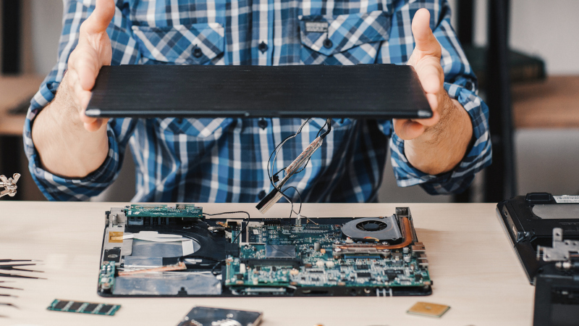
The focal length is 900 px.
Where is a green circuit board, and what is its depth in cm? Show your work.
Location: (316, 261)
Opposite edges: (229, 256), (426, 269)
Size in the image = sqrt((426 - 229)^2 + (269 - 256)^2) = 197 px
Physical size ≈ 21.3 cm
Depth = focal length * physical size / size in the image = 900 * 21.3 / 197 = 97.3 cm
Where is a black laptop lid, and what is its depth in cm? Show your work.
Location: (260, 93)
Opposite edges: (92, 96), (422, 93)
Size in the image = sqrt((422 - 92)^2 + (96 - 93)^2) = 330 px
Physical size ≈ 34.2 cm
Depth = focal length * physical size / size in the image = 900 * 34.2 / 330 = 93.3 cm
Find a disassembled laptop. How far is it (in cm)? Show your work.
Location: (260, 256)
Opposite edges: (103, 250), (425, 258)
Size in the image = sqrt((425 - 103)^2 + (258 - 250)^2) = 322 px
Physical size ≈ 35.3 cm
Depth = focal length * physical size / size in the image = 900 * 35.3 / 322 = 98.7 cm
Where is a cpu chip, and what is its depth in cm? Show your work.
Location: (428, 309)
Opposite edges: (408, 309), (449, 308)
Size in the image = sqrt((449 - 408)^2 + (309 - 308)^2) = 41 px
Physical size ≈ 4.2 cm
Depth = focal length * physical size / size in the image = 900 * 4.2 / 41 = 92.2 cm
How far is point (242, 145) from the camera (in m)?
1.344
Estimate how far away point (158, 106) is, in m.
0.886
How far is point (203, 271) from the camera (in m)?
0.966
